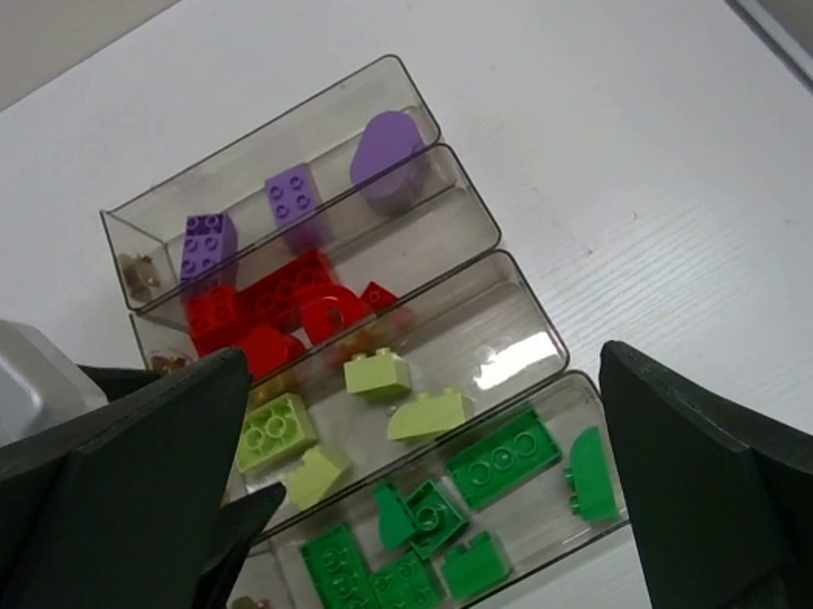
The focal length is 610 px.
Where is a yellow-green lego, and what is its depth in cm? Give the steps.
Position in the image: (277, 430)
Edges: (259, 408), (280, 458)
Apparent size = sqrt((280 - 259)**2 + (458 - 408)**2) = 54 px
True size ~ 3.5 cm
Distance = focal length * true size / apparent size = 610 * 3.5 / 54 = 39.5 cm
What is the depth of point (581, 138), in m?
0.42
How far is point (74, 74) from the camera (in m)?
0.54
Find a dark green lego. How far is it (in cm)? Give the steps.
Position in the image: (521, 449)
Edges: (457, 488), (547, 432)
Apparent size = sqrt((547 - 457)**2 + (488 - 432)**2) = 106 px
True size ~ 6.3 cm
Distance = focal length * true size / apparent size = 610 * 6.3 / 106 = 36.3 cm
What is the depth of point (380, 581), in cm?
34.2
